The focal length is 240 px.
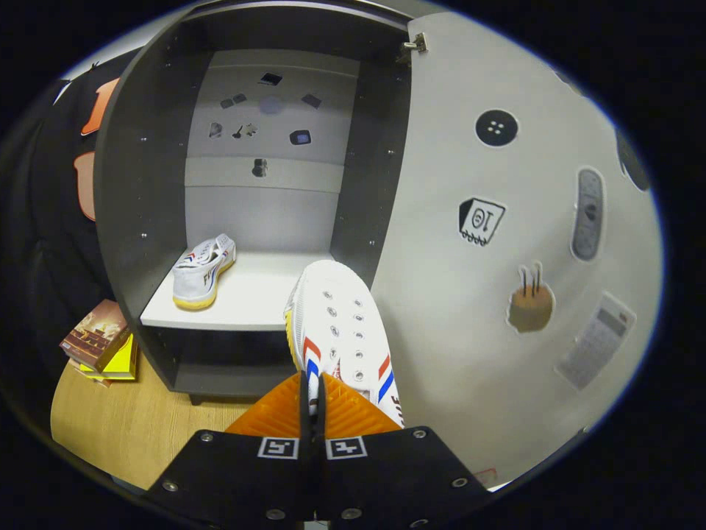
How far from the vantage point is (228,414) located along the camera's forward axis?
38.2cm

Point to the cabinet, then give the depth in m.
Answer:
(131, 206), 0.206 m

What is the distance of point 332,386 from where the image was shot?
11.6 cm

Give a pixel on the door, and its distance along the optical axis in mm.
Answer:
(498, 242), 162 mm

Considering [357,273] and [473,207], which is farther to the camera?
[357,273]

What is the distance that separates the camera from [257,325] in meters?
0.304

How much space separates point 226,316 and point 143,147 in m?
0.316

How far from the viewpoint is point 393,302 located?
12.13 inches

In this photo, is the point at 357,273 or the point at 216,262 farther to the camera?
the point at 357,273

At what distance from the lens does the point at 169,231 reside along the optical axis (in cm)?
35.9

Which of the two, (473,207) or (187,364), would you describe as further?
(187,364)

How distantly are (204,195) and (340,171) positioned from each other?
0.320m

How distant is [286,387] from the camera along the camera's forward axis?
4.32 inches

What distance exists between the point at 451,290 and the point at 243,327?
0.266m

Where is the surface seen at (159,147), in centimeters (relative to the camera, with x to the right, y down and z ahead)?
(-30.0, -23.0, 25.0)

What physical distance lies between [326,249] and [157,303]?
17.03 inches

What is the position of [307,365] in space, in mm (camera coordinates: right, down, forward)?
(-26, 69, 132)

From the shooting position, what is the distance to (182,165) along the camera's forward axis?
37.2cm

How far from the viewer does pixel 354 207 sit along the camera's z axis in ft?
1.528
